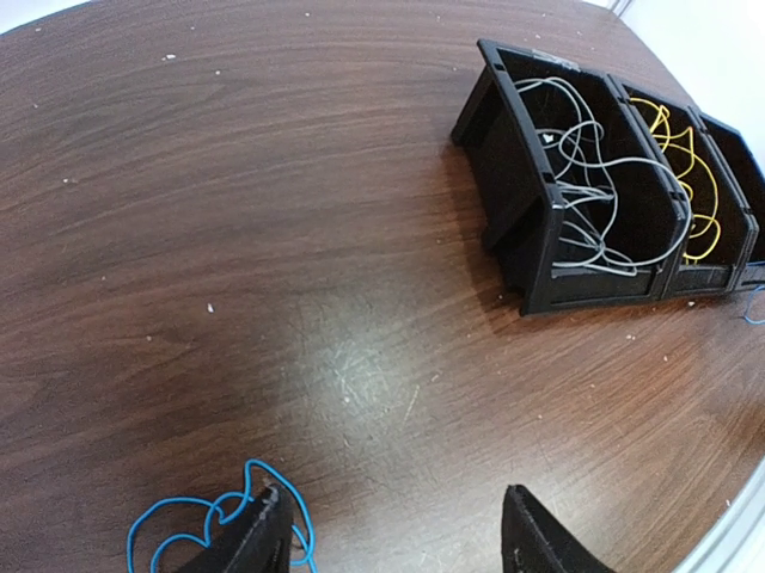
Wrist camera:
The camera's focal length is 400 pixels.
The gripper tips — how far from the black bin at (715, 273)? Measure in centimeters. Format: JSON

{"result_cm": 32.1}

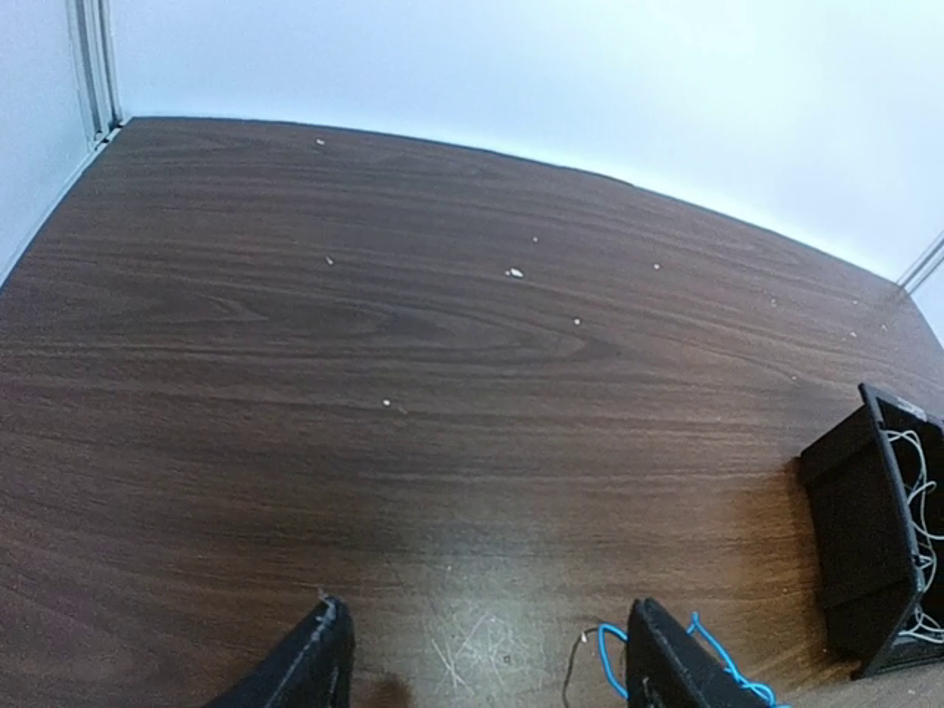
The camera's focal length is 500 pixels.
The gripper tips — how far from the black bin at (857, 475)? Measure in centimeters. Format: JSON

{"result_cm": 28.3}

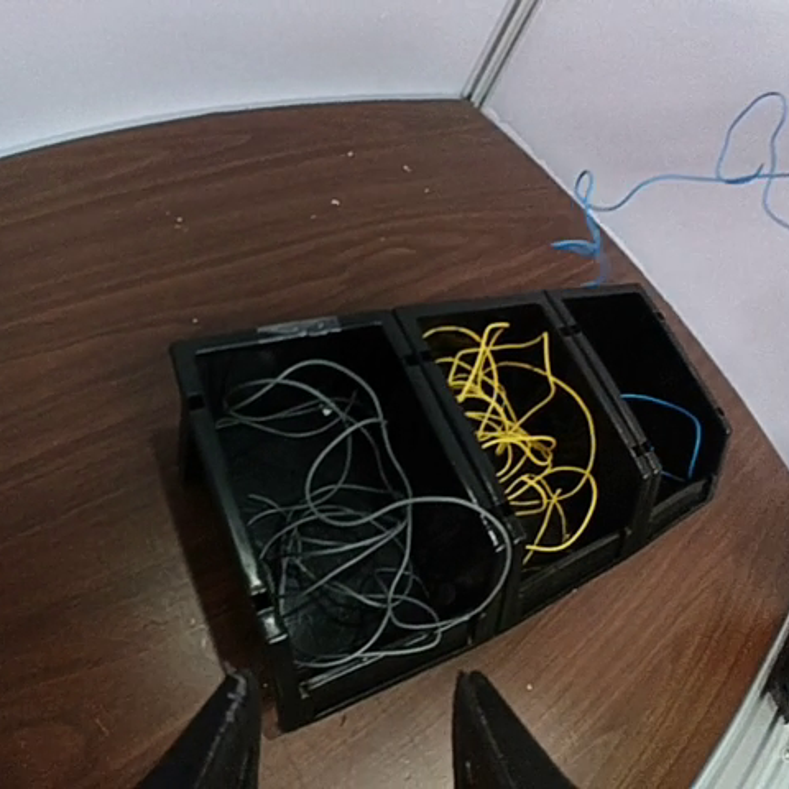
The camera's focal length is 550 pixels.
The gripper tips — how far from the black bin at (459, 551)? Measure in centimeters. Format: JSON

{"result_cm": 18.0}

